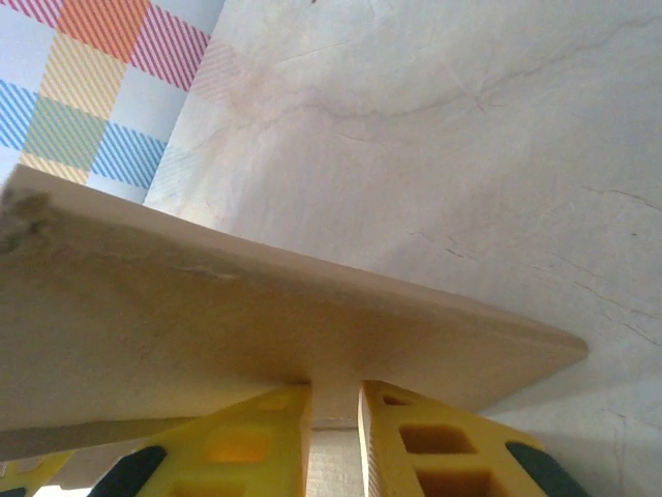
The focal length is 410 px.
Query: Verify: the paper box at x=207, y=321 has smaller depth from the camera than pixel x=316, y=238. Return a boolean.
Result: True
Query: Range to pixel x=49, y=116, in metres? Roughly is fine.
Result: Roughly 0.56 metres from the viewpoint.
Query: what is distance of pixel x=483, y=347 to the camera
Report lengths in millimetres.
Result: I'd estimate 99 millimetres.
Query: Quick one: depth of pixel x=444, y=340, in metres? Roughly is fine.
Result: Looks like 0.09 metres.
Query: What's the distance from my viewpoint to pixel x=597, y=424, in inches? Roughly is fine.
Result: Roughly 5 inches.
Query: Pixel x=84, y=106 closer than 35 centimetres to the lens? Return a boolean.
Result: False
